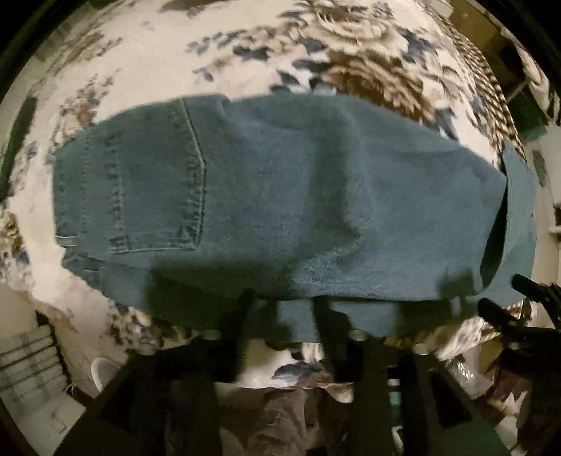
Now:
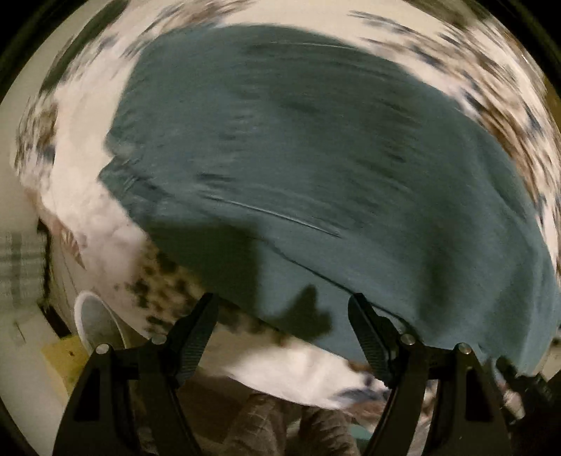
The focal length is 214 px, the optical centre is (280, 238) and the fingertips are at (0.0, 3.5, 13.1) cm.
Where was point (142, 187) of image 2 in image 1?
[86, 263]
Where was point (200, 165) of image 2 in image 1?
[107, 235]
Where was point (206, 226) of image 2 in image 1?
[127, 274]
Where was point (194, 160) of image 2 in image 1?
[103, 233]
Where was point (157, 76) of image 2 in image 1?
[67, 182]
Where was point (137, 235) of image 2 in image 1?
[98, 296]
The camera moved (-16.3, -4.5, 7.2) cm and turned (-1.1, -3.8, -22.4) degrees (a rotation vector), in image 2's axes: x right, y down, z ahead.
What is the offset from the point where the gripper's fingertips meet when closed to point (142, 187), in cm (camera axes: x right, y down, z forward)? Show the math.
Match in image 1: (86, 263)
Lens distortion: too large to triangulate
Depth ≈ 15.3 cm
Right of the camera ≈ -11.9 cm
Down from the camera ≈ -4.4 cm
From the fingertips = (right, down, depth) - fingertips = (-11.9, -4.4, 15.3) - (0.0, 3.5, 13.1) = (-11.9, -7.9, 2.2) cm
Would the fingertips close on that exact spot? no
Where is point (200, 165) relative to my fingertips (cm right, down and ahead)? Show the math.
Match in image 1: (107, 235)
Lens distortion: too large to triangulate
Depth ≈ 14.8 cm
Right of the camera ≈ -6.0 cm
Down from the camera ≈ -5.5 cm
From the fingertips = (right, down, depth) - fingertips = (-6.0, -5.5, 14.8) - (0.0, 3.5, 13.1) = (-6.0, -9.0, 1.7) cm
Would the fingertips close on that exact spot? no
